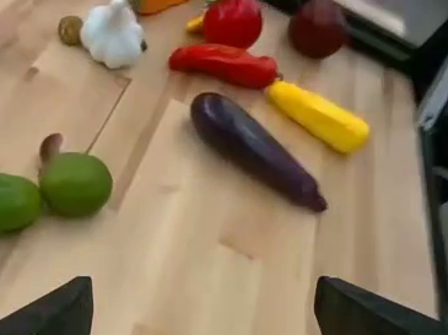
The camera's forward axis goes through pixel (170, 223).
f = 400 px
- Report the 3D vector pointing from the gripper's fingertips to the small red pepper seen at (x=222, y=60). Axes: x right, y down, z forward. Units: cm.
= (4.6, -19.4, 31.6)
